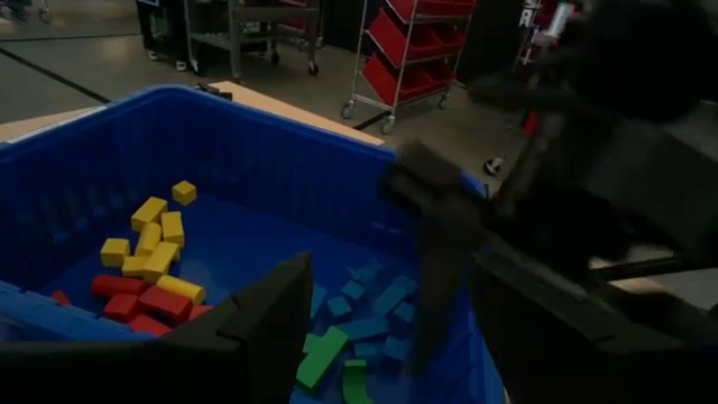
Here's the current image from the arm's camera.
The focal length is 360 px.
Operator: Give the depth of point (616, 271) relative to the camera. Report lengths in millimetres.
Robot: 628 mm
Operator: Is the separation between point (696, 157) and the camera under 70 mm?
Robot: no
Operator: Estimate the camera's range to point (371, 279). Report lengths in millimetres.
Robot: 611 mm
Operator: How distant is point (696, 157) from point (371, 279)? Report lengths in millimetres.
Robot: 502 mm
Operator: Let me know the depth of point (479, 132). Report lengths in millimetres.
Robot: 3272 mm
Operator: Pick the nearer of point (416, 58) and point (392, 249).
Robot: point (392, 249)
Operator: does point (395, 126) sit further than 2000 mm away from the lens
Robot: yes
Operator: What is the distance between point (416, 58) and point (392, 249), measured point to point? Report lengths in millimetres.
Robot: 2600 mm
